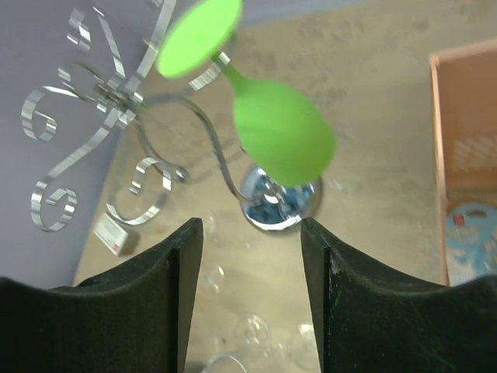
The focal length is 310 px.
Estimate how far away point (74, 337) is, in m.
0.049
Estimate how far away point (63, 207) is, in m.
0.766
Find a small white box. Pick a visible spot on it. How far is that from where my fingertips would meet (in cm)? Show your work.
Where the fingertips would meet: at (251, 223), depth ≈ 15.0 cm
Small white box: at (121, 241), depth ≈ 65.7 cm
Forward = object depth − fingertip depth = 65.7 − 15.0 = 50.7 cm
Right of the fingertips ≈ -28.5 cm
Down from the fingertips ≈ 9.4 cm
Distance = √(forward² + right² + down²) = √(50.7² + (-28.5)² + 9.4²) = 58.9 cm
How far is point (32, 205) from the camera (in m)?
0.701
